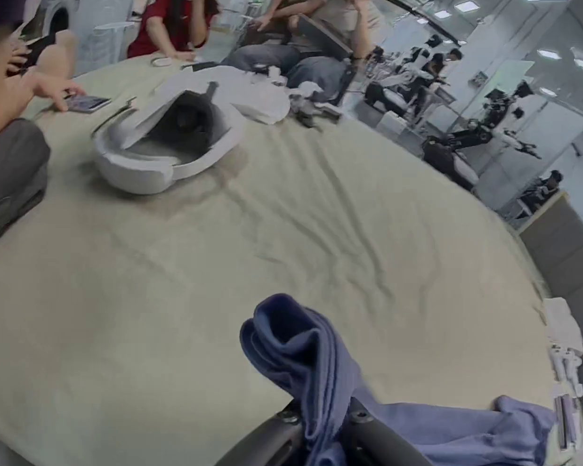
1. How far away from the viewer does the spot at pixel x=519, y=252 sit, in cm?
92.0 centimetres
2. How far away from the viewer does the spot at pixel x=140, y=187 sit, in cm?
33.6 centimetres
3. How far away from the viewer does the spot at pixel x=386, y=77 sit, in cm?
362.1 centimetres
4. How far away from the viewer does the spot at pixel x=451, y=324 sit, in cm?
41.8 centimetres
5. How far away from the viewer does the spot at pixel x=138, y=355 sit, in cm?
22.4 centimetres
6. How far away from the viewer does the spot at pixel x=433, y=437 sit, in cm?
22.8 centimetres
7. distance the spot at pixel x=433, y=437 and the spot at pixel x=138, y=355
Give it in cm.
35.6 centimetres
